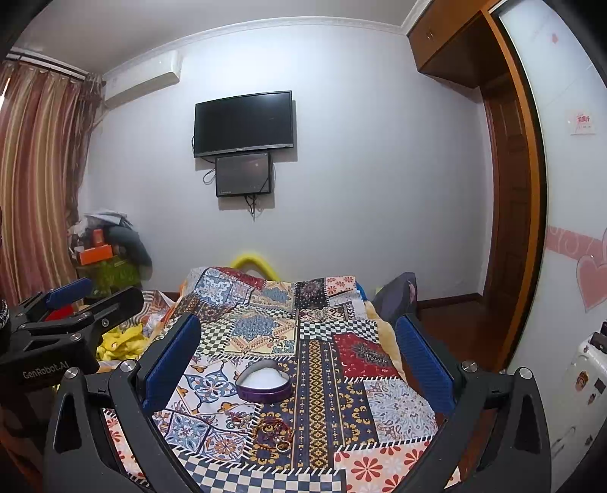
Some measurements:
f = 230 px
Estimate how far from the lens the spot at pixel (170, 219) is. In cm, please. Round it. 167
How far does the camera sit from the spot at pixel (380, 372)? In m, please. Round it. 0.41
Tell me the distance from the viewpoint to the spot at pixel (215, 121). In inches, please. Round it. 57
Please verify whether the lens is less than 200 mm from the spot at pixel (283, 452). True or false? False.
